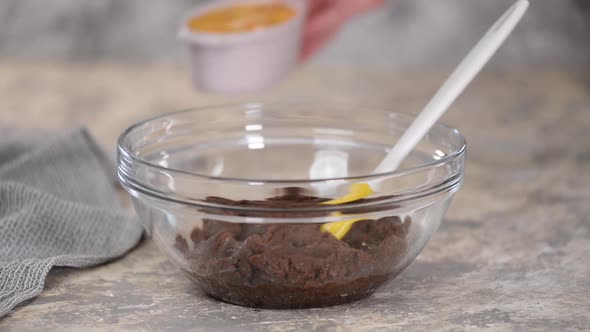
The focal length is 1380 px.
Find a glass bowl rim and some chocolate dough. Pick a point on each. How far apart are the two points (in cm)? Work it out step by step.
Glass bowl rim: pixel (258, 181), depth ≈ 86.4 cm
Chocolate dough: pixel (291, 258), depth ≈ 87.5 cm
Gap in the image plane ≈ 5.3 cm
Depth gap = 87.5 − 86.4 = 1.1 cm
Straight-line distance = √(gap in the image plane² + depth gap²) = √(5.3² + 1.1²) = 5.4 cm
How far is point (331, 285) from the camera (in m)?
0.893
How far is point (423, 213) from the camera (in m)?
0.916
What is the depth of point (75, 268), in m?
1.002
